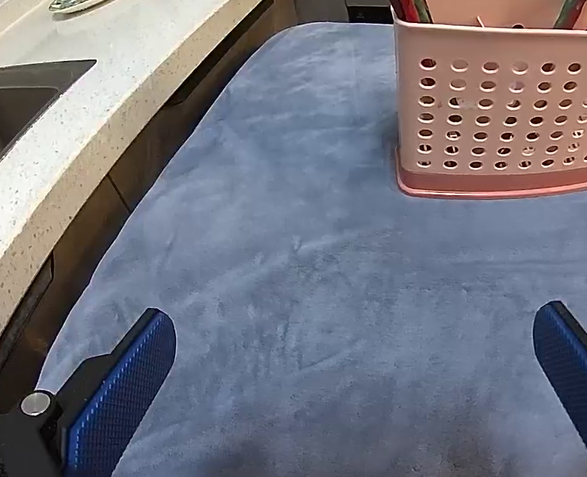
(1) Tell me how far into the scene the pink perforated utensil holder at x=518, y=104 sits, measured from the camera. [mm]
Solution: Somewhere near 246mm.
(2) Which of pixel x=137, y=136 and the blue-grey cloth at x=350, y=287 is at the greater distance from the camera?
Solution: That's pixel x=137, y=136.
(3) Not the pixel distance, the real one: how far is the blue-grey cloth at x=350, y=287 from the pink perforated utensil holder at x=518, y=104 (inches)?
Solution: ~6.5in
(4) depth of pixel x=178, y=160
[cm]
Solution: 40.7cm, roughly.
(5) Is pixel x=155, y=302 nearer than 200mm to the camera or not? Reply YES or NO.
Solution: NO
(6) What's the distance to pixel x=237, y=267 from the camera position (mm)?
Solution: I'd estimate 318mm.
